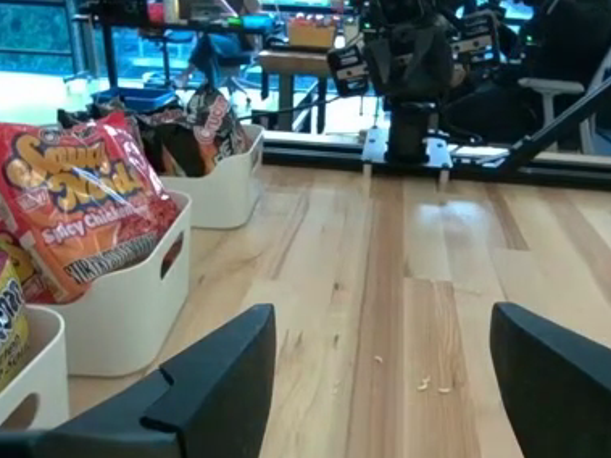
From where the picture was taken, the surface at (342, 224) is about 58.6 centimetres away.
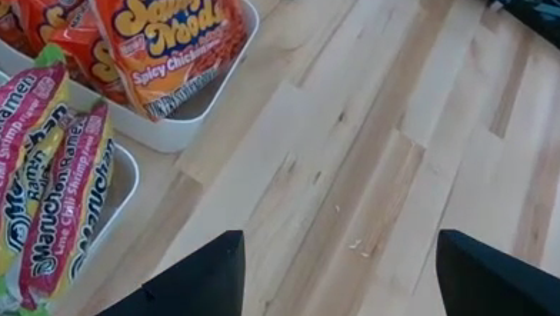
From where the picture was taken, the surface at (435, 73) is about 57.2 centimetres away.
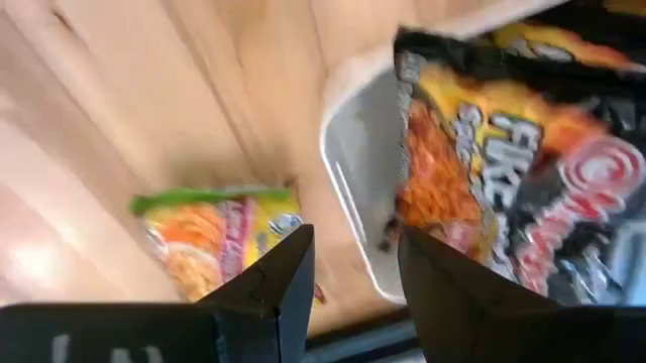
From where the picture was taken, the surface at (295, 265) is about 7.4 centimetres away.
